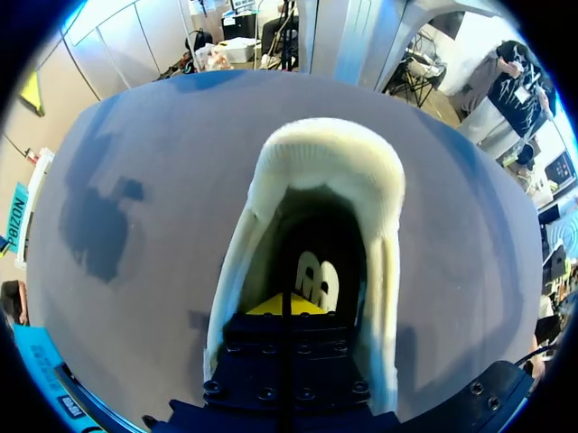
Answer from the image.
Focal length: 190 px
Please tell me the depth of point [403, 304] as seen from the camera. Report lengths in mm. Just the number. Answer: 141
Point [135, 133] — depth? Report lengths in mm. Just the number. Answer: 202
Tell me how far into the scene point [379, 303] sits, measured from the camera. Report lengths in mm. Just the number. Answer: 66
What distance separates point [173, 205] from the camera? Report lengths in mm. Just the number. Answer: 167
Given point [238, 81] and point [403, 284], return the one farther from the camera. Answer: point [238, 81]
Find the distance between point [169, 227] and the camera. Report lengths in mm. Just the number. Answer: 160
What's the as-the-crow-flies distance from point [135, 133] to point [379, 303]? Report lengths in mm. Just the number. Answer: 351
